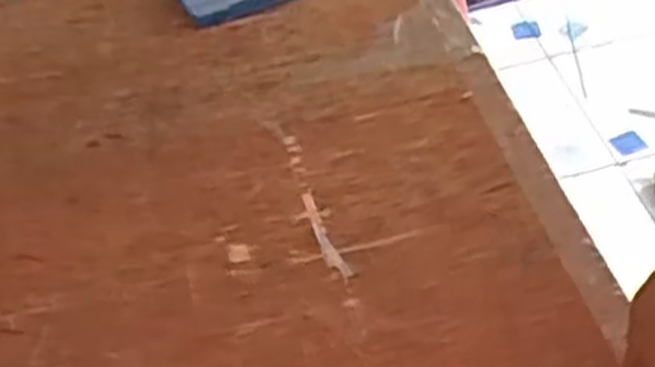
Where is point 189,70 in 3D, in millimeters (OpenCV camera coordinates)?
(-53, -43, 379)

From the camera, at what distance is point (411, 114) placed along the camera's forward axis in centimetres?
35.2

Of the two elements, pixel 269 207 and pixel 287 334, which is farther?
pixel 269 207

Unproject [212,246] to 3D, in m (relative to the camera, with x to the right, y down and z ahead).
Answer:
(-0.037, 0.020, 0.308)

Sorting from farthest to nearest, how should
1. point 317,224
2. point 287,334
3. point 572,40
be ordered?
point 572,40 > point 317,224 > point 287,334

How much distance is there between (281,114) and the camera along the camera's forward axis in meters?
0.35

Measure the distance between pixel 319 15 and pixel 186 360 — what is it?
17.3 centimetres

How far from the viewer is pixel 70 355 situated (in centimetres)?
28.2

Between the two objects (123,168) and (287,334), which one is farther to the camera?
(123,168)

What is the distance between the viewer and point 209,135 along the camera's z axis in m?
0.35

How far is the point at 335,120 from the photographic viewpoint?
0.35 metres

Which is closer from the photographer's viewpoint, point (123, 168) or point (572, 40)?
point (123, 168)

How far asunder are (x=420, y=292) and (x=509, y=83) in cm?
155.5

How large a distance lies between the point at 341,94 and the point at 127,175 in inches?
3.31

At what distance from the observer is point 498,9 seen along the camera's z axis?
1.91 m

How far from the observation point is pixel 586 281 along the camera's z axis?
0.952 ft

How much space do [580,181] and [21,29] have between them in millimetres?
1286

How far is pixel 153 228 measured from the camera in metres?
0.32

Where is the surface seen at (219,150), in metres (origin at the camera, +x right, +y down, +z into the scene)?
(-0.038, -0.011, 0.343)

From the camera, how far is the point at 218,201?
324 mm

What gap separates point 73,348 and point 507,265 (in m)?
0.13

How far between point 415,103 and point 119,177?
0.357ft

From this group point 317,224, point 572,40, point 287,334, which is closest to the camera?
point 287,334
